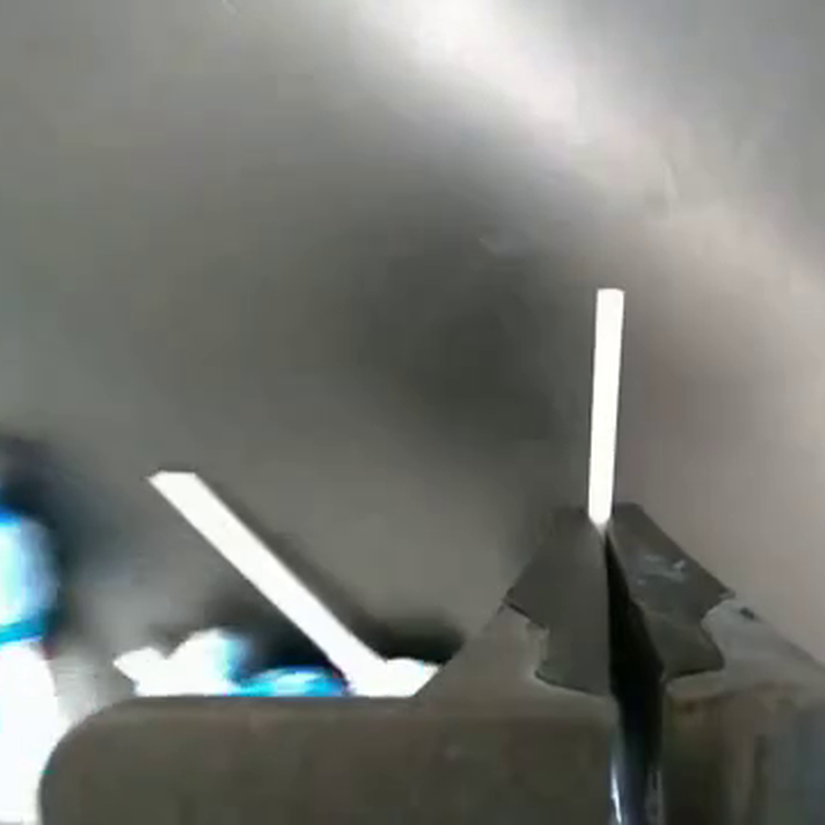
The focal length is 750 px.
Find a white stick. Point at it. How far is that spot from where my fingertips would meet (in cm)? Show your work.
Where the fingertips would meet: pixel (581, 544), depth ≈ 10.9 cm
White stick: pixel (189, 493), depth ≈ 12.7 cm
Ahead = object depth − fingertip depth = 12.7 − 10.9 = 1.8 cm
Right of the fingertips ≈ -6.5 cm
Down from the fingertips ≈ -0.5 cm
Straight-line distance = √(ahead² + right² + down²) = √(1.8² + (-6.5)² + (-0.5)²) = 6.8 cm
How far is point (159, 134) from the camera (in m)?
0.11
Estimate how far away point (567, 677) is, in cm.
6.2
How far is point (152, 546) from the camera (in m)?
0.13
